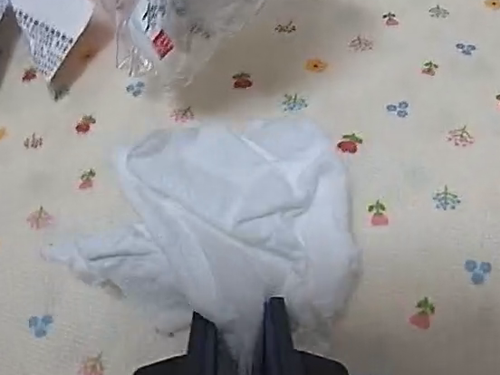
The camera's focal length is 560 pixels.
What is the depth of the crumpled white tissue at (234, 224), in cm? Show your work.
Physical size ≈ 7.4 cm
Edges: (119, 152), (351, 297)
Apparent size = √((351 - 119)² + (297 - 152)²) = 274 px
Distance from the camera = focal length · physical size / apparent size = 560 · 7.4 / 274 = 15.1 cm
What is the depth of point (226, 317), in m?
0.124
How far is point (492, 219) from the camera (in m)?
0.142
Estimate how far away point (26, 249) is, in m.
0.160
